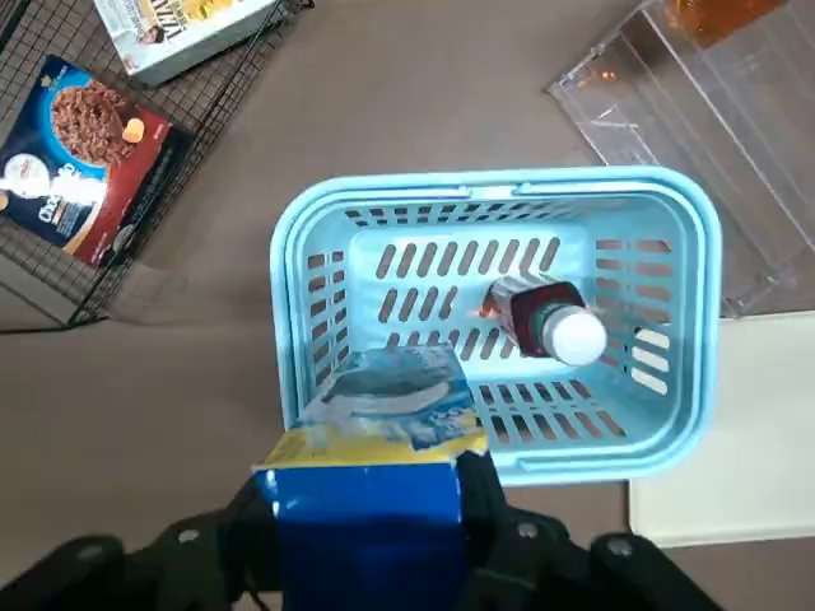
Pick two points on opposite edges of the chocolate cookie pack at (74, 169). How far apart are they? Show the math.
Real size ~ 15.2 cm
Edges: (36, 233), (119, 95)
Size in pixels = sqrt((119 - 36)**2 + (233 - 95)**2) = 161 px
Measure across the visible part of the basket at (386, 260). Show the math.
Real size ~ 31.8 cm
Edges: (277, 337), (716, 320)
Size in pixels = sqrt((716 - 277)**2 + (337 - 320)**2) = 439 px
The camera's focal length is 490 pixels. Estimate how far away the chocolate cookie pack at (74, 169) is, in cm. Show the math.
Distance = focal length * real size / size in pixels = 490 * 15.2 / 161 = 46.3 cm
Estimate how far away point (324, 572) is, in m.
0.118
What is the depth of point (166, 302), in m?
0.533
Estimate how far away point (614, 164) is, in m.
0.511
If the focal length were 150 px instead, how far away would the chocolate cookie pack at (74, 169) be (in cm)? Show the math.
Distance = focal length * real size / size in pixels = 150 * 15.2 / 161 = 14.2 cm
